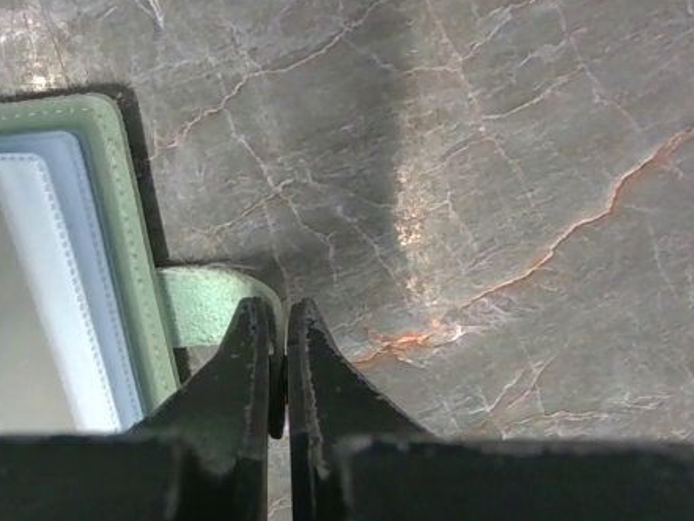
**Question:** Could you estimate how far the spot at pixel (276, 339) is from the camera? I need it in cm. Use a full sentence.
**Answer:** The distance from the camera to the spot at pixel (276, 339) comes out to 11.9 centimetres.

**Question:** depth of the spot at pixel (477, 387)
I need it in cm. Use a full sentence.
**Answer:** The estimated depth of the spot at pixel (477, 387) from the camera is 17.5 centimetres.

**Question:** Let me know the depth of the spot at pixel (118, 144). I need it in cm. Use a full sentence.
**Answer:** The distance from the camera to the spot at pixel (118, 144) comes out to 14.2 centimetres.

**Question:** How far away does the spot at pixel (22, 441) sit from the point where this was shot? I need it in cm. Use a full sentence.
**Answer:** Relative to the camera, the spot at pixel (22, 441) sits at a depth of 3.4 centimetres.

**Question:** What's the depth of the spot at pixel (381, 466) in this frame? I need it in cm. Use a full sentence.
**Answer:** The distance between the lens and the spot at pixel (381, 466) is 3.4 centimetres.

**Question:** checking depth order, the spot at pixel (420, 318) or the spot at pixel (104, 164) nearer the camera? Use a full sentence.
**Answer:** Looking at the spot at pixel (420, 318) and the spot at pixel (104, 164), the camera sits closer to the spot at pixel (104, 164).

